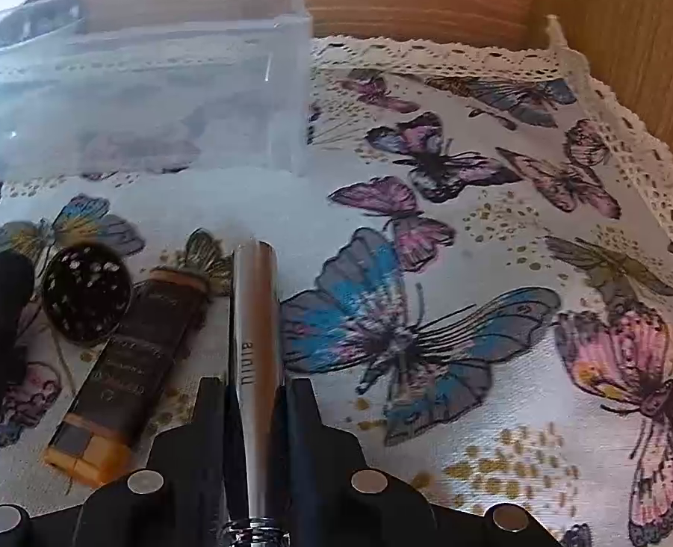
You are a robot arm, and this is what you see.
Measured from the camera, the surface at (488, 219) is 0.20 metres away.
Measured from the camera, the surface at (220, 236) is 0.18 metres away.
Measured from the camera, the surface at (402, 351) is 0.15 metres away.
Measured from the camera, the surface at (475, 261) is 0.18 metres away.
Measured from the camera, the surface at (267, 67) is 0.18 metres away.
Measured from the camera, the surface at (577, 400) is 0.12 metres away.
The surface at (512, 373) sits 0.12 metres from the camera.
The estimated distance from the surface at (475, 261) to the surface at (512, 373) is 0.07 metres.
